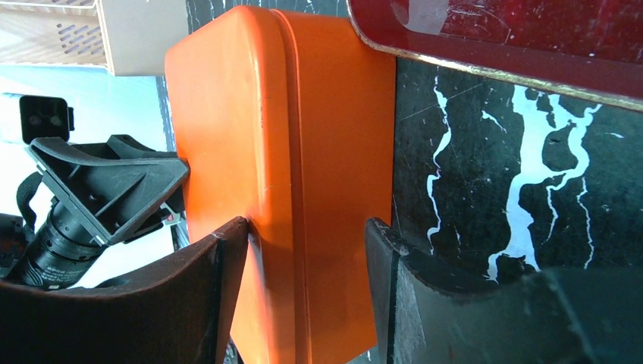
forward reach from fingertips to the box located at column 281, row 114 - 1.7 centimetres
